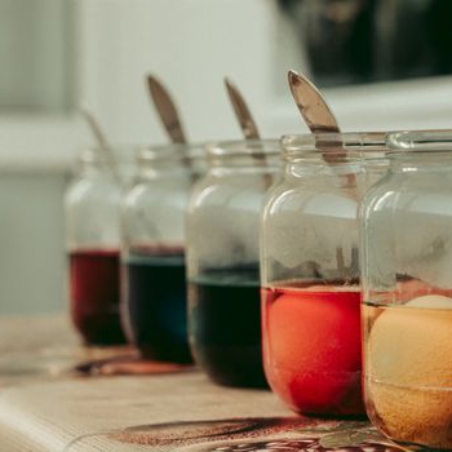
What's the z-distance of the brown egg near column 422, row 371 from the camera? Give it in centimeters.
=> 81.1 centimeters.
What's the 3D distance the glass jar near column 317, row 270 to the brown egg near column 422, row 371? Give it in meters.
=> 0.118 meters.
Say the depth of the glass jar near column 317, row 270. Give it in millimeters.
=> 912 millimeters.
